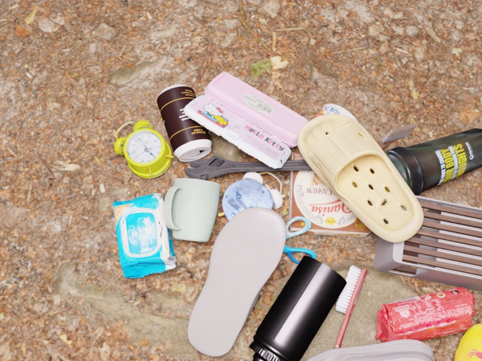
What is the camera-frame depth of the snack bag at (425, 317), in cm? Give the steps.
Edges: (376, 327), (474, 307)
True size across the line of sight ≈ 16.7 cm
Size in pixels = √((474 − 376)² + (327 − 307)²) = 100 px
Focal length ≈ 510 px
Depth = focal length × true size ÷ size in pixels = 510 × 16.7 ÷ 100 = 85.2 cm
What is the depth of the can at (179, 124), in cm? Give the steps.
Edges: (170, 85), (196, 159)
True size across the line of sight ≈ 14.3 cm
Size in pixels = √((196 − 170)² + (159 − 85)²) = 78 px
Depth = focal length × true size ÷ size in pixels = 510 × 14.3 ÷ 78 = 93.5 cm
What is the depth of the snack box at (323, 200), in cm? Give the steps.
Edges: (291, 171), (354, 236)
True size across the line of sight ≈ 16.4 cm
Size in pixels = √((354 − 291)² + (236 − 171)²) = 91 px
Depth = focal length × true size ÷ size in pixels = 510 × 16.4 ÷ 91 = 91.9 cm
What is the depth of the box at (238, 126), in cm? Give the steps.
Edges: (192, 99), (288, 158)
True size across the line of sight ≈ 20.2 cm
Size in pixels = √((288 − 192)² + (158 − 99)²) = 113 px
Depth = focal length × true size ÷ size in pixels = 510 × 20.2 ÷ 113 = 91.2 cm
